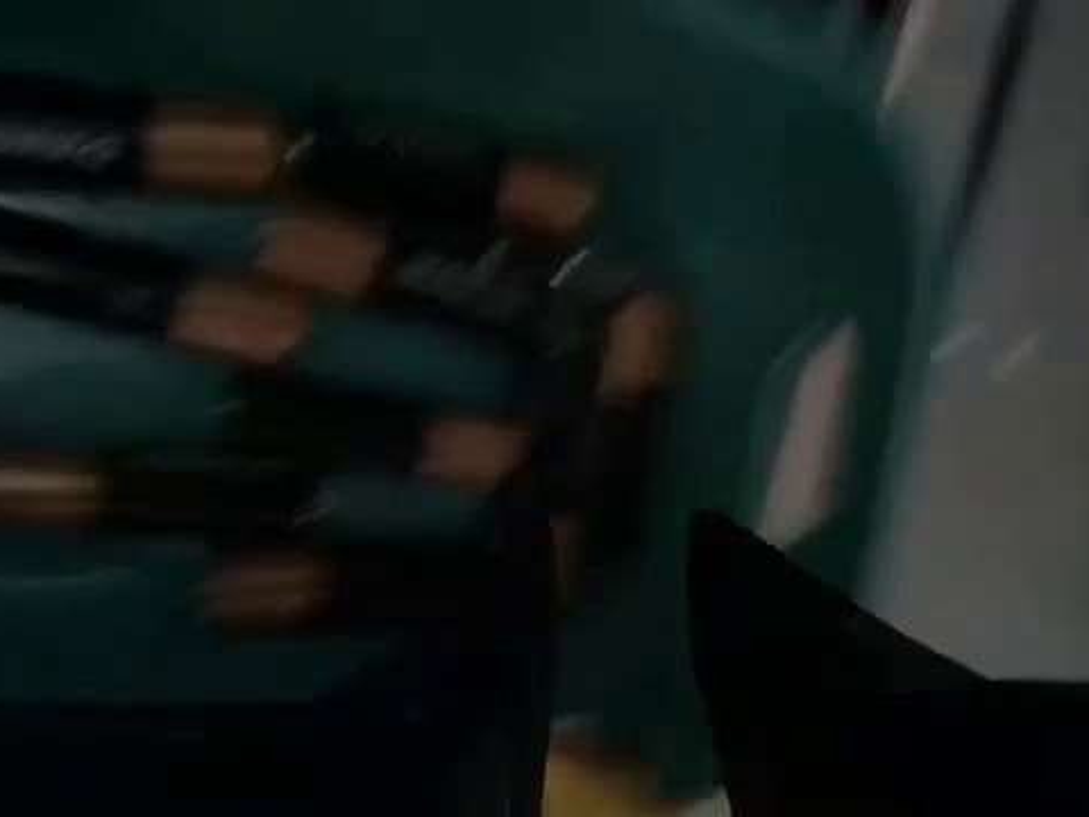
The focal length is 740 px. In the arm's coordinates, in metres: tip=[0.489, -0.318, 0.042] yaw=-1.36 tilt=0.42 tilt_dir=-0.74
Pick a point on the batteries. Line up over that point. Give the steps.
Batteries: pixel (259, 318)
Spot straight below the gripper: (532, 487)
Error right in the picture ~ -0.047 m
Error up in the picture ~ 0.032 m
Picture right, in the arm's axes = (cos(yaw), sin(yaw)) = (cos(-1.36), sin(-1.36)) = (0.209, -0.978)
Picture up, in the arm's axes = (-sin(yaw), cos(yaw)) = (0.978, 0.209)
Move = error right * picture right + error up * picture up = -0.047 * (0.209, -0.978) + 0.032 * (0.978, 0.209) = (0.021, 0.053) m
Target = tip + move = (0.489, -0.318) + (0.021, 0.053) = (0.510, -0.265) m
Distance to move = sqrt(0.021**2 + 0.053**2) = 0.057 m
Lined up already (within 0.02 m)? 0.057 >= 0.02, so no
